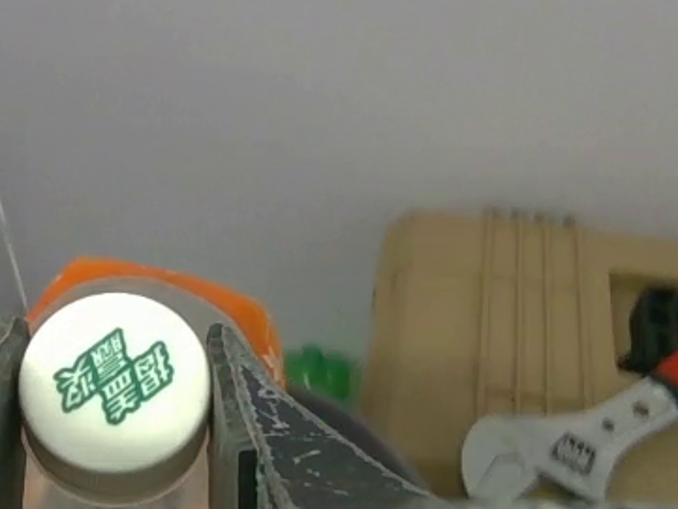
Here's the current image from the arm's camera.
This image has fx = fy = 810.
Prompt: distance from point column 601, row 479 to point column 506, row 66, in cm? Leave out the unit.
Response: 23.8

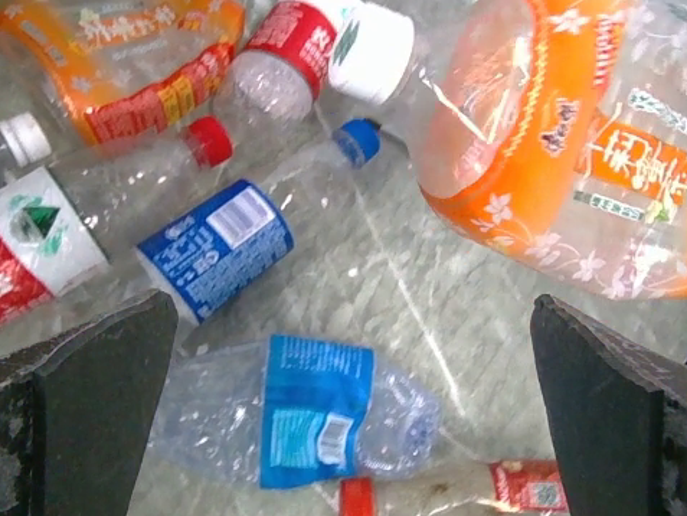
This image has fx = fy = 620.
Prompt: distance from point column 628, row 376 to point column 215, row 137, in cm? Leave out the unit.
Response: 34.7

